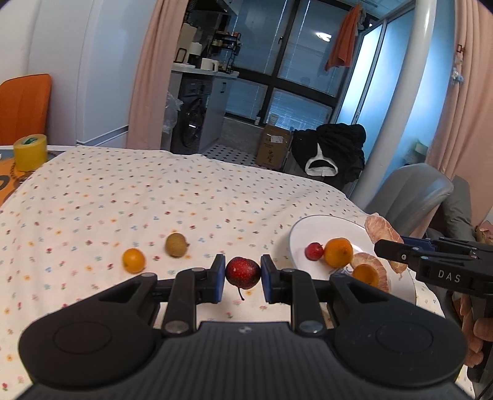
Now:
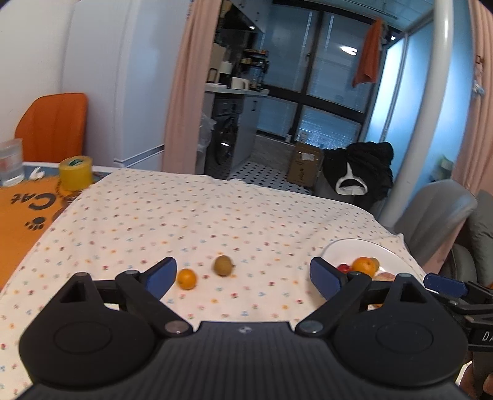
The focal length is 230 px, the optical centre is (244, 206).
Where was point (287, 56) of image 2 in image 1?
[259, 39]
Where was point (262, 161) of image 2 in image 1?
[231, 144]
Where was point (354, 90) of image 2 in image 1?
[327, 75]
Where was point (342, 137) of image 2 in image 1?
[313, 121]
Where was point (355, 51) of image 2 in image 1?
[329, 37]
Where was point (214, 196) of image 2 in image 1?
[172, 171]
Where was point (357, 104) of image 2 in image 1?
[330, 88]
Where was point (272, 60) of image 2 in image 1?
[244, 43]
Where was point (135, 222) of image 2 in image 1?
[84, 199]
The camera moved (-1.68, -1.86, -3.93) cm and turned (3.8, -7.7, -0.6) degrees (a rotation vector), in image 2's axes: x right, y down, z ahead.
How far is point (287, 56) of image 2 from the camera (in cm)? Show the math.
Match in image 1: (259, 39)
Lens distortion: too large to triangulate
Depth by eye ≈ 236.4 cm
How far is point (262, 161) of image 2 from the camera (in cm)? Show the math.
Match in image 1: (231, 144)
Lens distortion: small
With the camera's turn undone = (231, 144) rotated by (-3.8, 7.7, 0.6) degrees = (262, 160)
Parallax in y = 160 - 161 = -1 px, too small to triangulate
Depth by eye ≈ 289.6 cm
